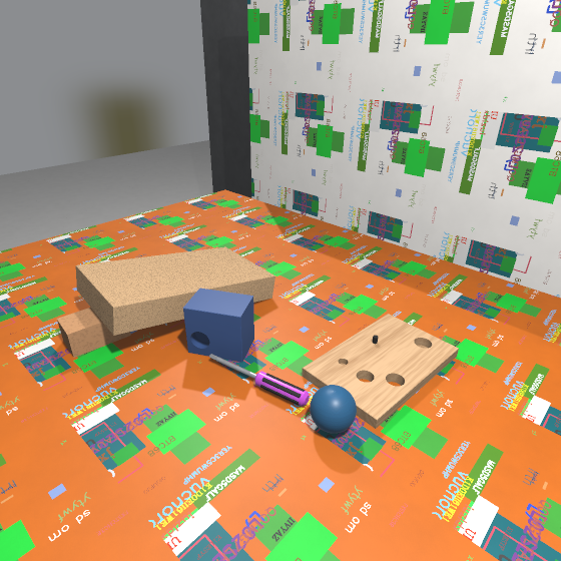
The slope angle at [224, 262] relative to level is 10 degrees.
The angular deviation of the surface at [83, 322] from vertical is 89 degrees.
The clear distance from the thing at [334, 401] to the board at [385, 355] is 0.8 cm.
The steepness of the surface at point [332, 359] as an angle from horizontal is 0 degrees.
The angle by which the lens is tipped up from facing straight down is 61 degrees.
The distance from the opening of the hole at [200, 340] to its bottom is 1.2 cm.
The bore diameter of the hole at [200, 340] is 2.3 cm.
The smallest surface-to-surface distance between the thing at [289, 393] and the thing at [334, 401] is 1.2 cm.
